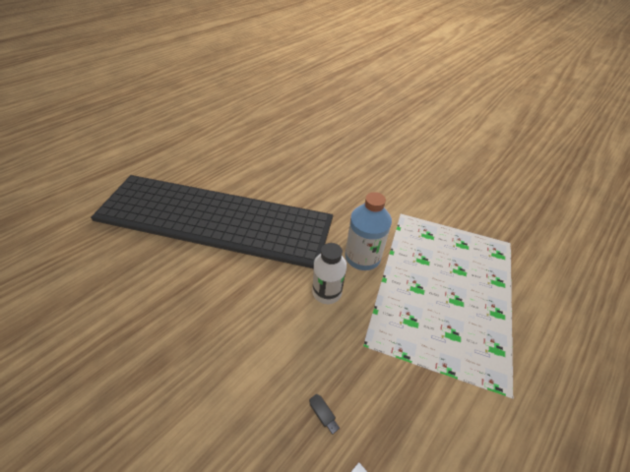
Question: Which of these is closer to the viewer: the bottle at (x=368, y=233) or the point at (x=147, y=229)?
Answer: The bottle at (x=368, y=233)

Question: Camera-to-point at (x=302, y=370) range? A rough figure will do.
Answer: 49 cm

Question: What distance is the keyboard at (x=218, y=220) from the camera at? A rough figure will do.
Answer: 65 cm

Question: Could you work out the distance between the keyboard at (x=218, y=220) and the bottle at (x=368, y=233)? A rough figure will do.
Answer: 29 cm

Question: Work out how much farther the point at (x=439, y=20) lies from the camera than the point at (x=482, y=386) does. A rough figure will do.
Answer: 101 cm

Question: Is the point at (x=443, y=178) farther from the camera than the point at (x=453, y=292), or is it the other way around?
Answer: The point at (x=443, y=178)

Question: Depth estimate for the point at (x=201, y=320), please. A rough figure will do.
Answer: 54 cm

